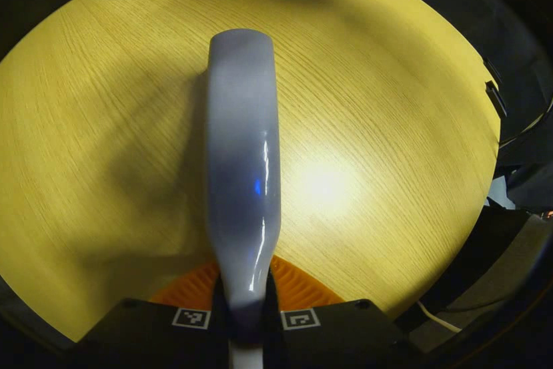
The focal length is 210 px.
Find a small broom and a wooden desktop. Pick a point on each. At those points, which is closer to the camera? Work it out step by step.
Small broom: pixel (242, 169), depth ≈ 9.6 cm
Wooden desktop: pixel (87, 115), depth ≈ 14.6 cm
Depths: 9.6 < 14.6
Answer: small broom
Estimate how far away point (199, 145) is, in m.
0.15
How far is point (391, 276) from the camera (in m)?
0.16
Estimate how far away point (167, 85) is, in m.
0.15
